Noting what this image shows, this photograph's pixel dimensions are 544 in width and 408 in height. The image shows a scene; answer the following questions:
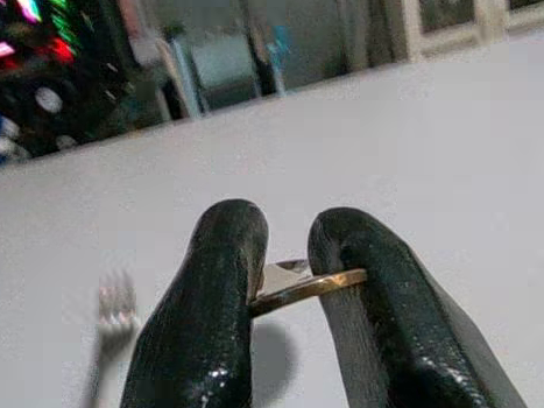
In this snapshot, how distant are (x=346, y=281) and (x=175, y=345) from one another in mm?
29

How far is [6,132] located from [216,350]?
1.040 meters

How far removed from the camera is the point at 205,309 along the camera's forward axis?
2.54 inches

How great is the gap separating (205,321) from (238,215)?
0.031m

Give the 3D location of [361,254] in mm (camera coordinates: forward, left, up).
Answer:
(78, -15, -8)

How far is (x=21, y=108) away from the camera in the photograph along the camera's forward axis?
0.992 meters

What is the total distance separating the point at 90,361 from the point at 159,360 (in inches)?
9.30

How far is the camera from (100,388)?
24.6 cm

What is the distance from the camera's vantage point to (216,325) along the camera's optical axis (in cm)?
6.2

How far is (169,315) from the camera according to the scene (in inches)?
2.60

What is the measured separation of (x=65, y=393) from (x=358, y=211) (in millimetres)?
223

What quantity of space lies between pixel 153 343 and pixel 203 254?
0.056ft

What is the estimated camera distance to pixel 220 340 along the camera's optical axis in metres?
0.061

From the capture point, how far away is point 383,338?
6.4 centimetres

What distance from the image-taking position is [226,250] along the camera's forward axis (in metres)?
0.077

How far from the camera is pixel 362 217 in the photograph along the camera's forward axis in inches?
3.54

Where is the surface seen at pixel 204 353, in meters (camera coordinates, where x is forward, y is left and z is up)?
(0.059, 0.008, -0.019)

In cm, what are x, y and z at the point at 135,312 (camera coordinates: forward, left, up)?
(29.0, 8.4, -6.7)
